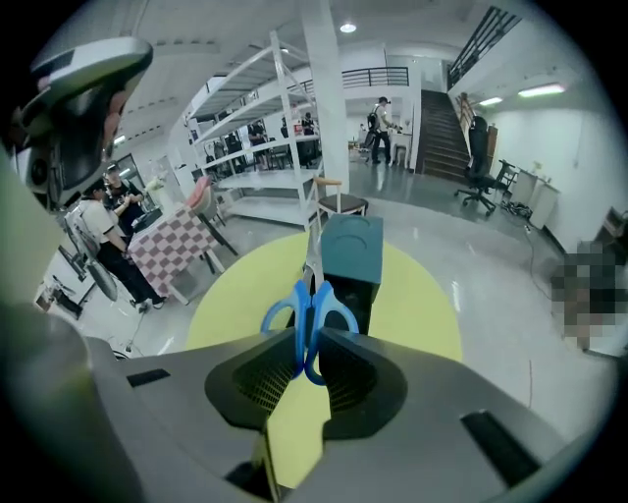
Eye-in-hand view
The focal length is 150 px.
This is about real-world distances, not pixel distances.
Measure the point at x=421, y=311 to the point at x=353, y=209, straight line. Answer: 3.5 feet.
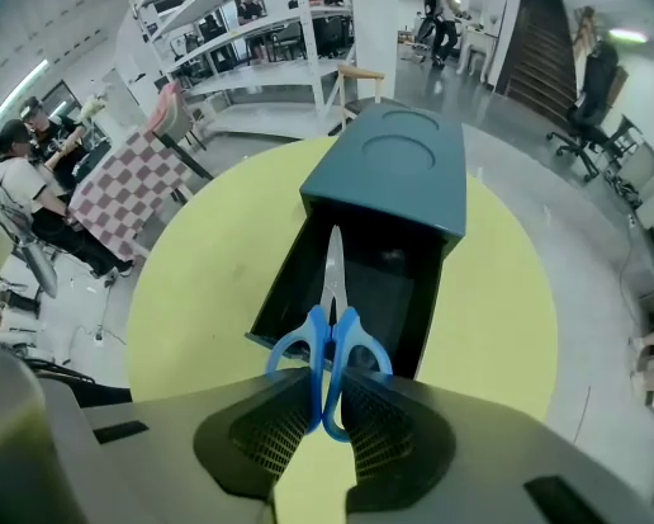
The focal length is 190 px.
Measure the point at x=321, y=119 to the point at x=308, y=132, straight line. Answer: 0.6 feet.
